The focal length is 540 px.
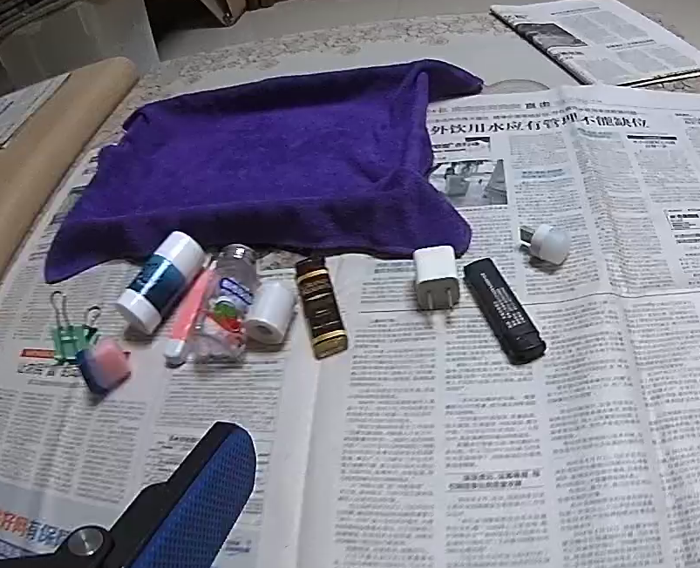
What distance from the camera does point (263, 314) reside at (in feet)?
1.119

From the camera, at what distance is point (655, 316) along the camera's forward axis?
0.981 feet

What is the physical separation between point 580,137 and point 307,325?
283 millimetres

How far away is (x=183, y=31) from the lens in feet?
7.216

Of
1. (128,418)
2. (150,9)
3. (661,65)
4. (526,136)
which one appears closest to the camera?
(128,418)

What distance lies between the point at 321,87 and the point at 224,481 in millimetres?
494

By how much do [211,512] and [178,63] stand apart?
810 millimetres

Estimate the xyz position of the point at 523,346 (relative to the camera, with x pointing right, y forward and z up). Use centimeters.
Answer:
(10.0, 30.1, -3.7)

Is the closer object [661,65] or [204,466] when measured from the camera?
[204,466]

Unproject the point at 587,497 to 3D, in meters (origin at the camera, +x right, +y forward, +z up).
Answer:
(0.116, 0.240, -0.111)

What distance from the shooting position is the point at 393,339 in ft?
1.110

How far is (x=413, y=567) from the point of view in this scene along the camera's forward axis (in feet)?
0.795

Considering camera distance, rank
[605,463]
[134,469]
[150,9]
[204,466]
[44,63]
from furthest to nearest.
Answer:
[150,9] → [44,63] → [134,469] → [605,463] → [204,466]

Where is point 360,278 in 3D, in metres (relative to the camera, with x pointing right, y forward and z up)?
(0.007, 0.379, 0.004)

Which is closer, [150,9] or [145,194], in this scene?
[145,194]

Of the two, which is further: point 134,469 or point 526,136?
point 526,136

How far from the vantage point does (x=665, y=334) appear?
0.949 ft

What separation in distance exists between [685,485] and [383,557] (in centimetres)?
16.3

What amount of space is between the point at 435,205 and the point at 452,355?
4.54 inches

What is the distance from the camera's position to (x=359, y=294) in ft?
1.208

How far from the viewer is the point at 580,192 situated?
38.6 cm

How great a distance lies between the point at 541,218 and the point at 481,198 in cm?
5.2

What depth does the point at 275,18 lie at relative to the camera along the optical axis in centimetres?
201.8
